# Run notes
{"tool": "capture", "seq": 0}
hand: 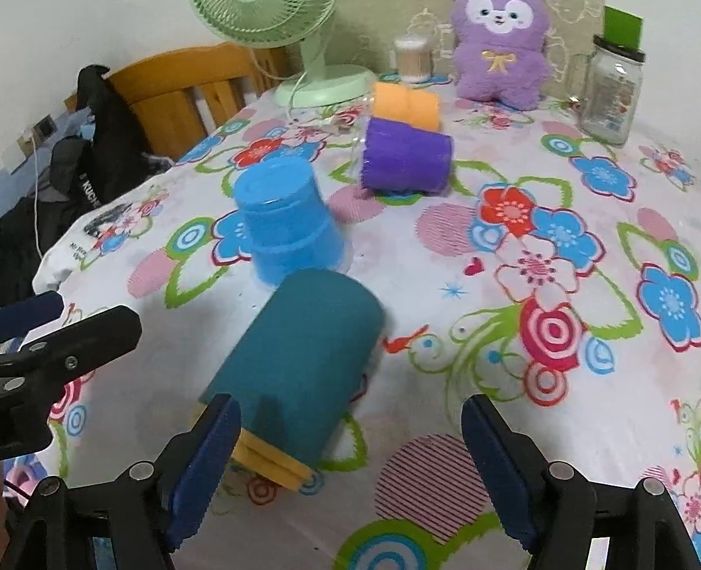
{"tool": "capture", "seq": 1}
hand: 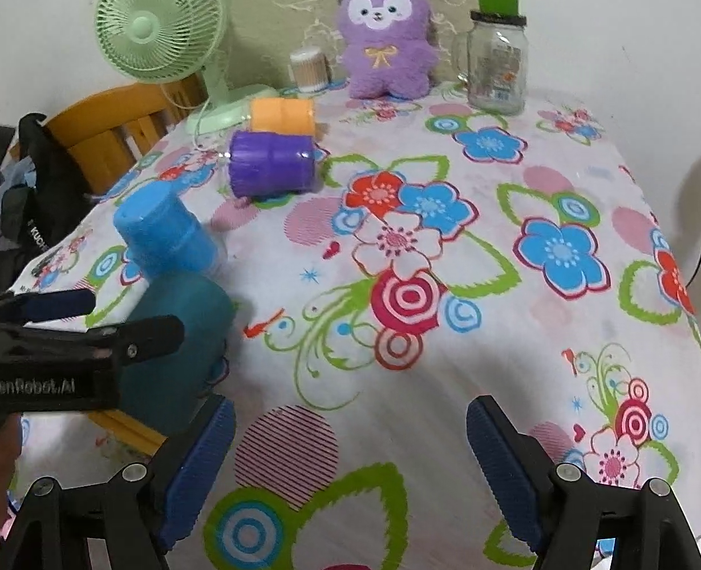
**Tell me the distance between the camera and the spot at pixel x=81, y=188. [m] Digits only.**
0.809

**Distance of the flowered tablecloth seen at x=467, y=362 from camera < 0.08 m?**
No.

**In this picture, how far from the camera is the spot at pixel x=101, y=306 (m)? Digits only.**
0.272

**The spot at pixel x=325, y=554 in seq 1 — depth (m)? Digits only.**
0.132

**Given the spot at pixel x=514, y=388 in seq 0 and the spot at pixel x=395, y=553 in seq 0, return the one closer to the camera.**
spot at pixel x=395, y=553 in seq 0

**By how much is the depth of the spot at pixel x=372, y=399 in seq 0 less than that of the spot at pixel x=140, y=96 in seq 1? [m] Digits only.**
0.397

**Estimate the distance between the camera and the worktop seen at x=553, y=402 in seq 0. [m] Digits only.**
0.169

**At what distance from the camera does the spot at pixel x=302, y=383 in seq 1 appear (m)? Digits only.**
0.197

